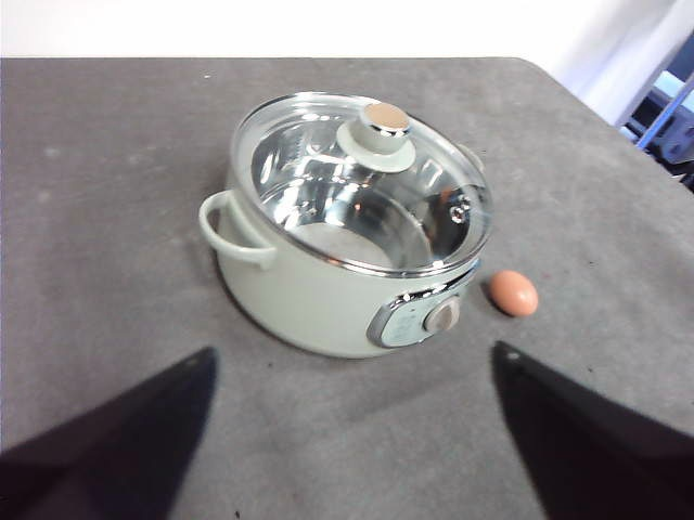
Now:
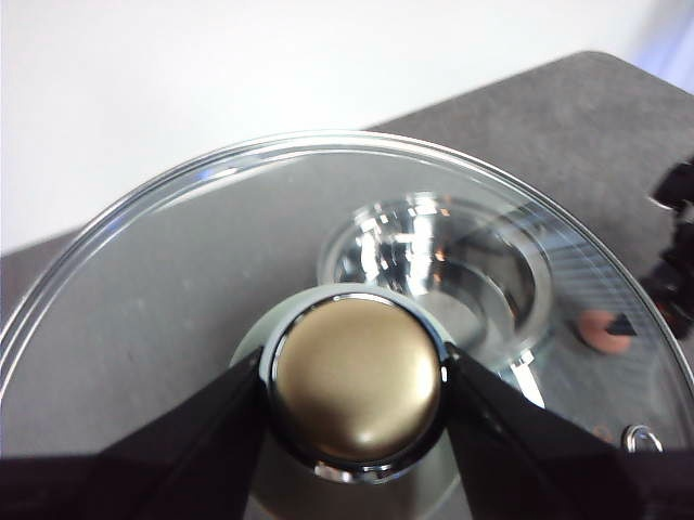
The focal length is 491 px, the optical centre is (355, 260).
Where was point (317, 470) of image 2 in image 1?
moved
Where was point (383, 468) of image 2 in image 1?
moved
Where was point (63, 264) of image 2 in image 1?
moved
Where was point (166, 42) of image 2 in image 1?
out of view
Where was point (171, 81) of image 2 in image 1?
out of view
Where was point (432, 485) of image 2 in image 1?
moved
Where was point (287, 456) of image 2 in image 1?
moved
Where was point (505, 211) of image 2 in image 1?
moved
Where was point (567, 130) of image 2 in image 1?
[496, 117]
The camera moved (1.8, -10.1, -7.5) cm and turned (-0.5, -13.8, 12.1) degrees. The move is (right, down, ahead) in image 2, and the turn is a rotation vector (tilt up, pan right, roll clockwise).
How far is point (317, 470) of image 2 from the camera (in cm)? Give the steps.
In image 1: it moved, so can't triangulate
Depth ~ 9.6 cm
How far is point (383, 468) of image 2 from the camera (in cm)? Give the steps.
In image 1: it moved, so can't triangulate
Depth ~ 9.5 cm
